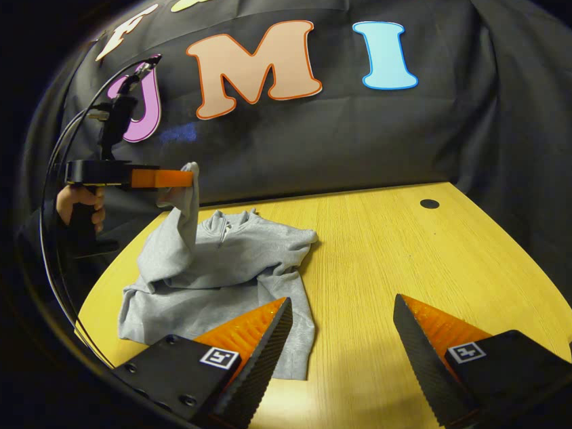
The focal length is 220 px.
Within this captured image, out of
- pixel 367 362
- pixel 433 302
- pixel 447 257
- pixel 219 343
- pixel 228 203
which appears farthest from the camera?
pixel 228 203

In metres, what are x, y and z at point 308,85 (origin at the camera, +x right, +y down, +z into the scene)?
(0.039, -0.394, 0.492)

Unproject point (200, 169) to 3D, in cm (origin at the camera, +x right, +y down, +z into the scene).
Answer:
(-29.2, -16.4, 67.5)

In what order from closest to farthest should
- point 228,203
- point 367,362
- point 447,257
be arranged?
1. point 367,362
2. point 447,257
3. point 228,203

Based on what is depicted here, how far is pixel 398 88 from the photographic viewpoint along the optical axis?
1.465 feet

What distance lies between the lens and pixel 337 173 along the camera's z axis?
620mm

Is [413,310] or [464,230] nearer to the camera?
[413,310]

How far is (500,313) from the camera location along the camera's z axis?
0.549ft

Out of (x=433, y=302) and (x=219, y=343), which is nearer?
(x=219, y=343)

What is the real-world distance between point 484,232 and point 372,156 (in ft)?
1.281

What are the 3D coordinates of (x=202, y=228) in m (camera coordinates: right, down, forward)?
(-0.255, 0.046, 0.621)

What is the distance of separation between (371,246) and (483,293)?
24.5 cm

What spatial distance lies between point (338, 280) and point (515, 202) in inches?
29.04

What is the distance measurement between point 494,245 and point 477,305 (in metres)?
0.182

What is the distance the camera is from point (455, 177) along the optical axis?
55.4 cm

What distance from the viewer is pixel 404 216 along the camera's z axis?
0.464 meters

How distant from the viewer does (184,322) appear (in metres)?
0.309

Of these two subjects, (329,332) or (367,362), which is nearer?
(367,362)

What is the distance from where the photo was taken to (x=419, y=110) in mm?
465

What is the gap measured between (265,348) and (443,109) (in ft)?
2.384

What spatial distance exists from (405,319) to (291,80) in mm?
626

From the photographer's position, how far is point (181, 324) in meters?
0.306

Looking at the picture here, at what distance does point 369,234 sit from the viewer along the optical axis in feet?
1.446
